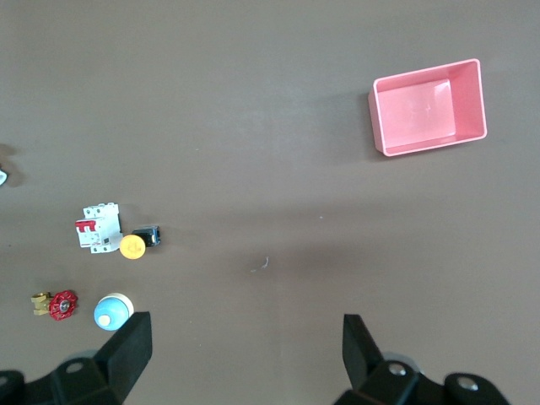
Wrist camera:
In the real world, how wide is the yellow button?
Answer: around 3.8 centimetres
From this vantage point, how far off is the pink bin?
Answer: around 51.4 centimetres
